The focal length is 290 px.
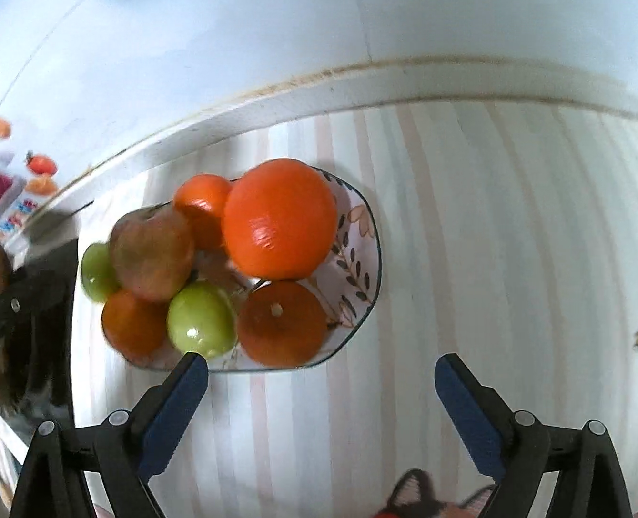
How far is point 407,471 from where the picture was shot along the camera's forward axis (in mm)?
169

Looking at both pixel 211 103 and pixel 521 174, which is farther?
pixel 211 103

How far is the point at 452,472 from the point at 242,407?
17.5cm

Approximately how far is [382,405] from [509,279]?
0.135m

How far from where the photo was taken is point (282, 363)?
6.85 inches

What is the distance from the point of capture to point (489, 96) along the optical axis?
9.43 inches

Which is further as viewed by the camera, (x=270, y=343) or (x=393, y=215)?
(x=393, y=215)

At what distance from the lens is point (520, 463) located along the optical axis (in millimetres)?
45

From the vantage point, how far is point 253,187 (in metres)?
0.169

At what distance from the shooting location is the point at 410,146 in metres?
0.244

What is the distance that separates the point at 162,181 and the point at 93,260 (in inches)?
5.41

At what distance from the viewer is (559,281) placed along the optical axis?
179 mm

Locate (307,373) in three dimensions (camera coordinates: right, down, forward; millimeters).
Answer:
(-9, 86, 210)

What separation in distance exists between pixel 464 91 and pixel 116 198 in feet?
1.460

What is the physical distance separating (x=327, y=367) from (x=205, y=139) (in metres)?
0.268

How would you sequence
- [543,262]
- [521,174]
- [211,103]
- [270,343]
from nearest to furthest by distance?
1. [270,343]
2. [543,262]
3. [521,174]
4. [211,103]

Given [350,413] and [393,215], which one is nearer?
[350,413]

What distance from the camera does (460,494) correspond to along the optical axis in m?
0.151

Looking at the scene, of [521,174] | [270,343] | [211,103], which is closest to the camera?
[270,343]

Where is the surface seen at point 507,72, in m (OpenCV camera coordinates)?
(0.186, -0.190, 0.205)

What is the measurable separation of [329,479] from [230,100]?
35.4 cm

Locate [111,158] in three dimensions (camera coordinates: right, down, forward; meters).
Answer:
(-0.269, -0.135, 0.299)

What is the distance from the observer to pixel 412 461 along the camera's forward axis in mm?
171
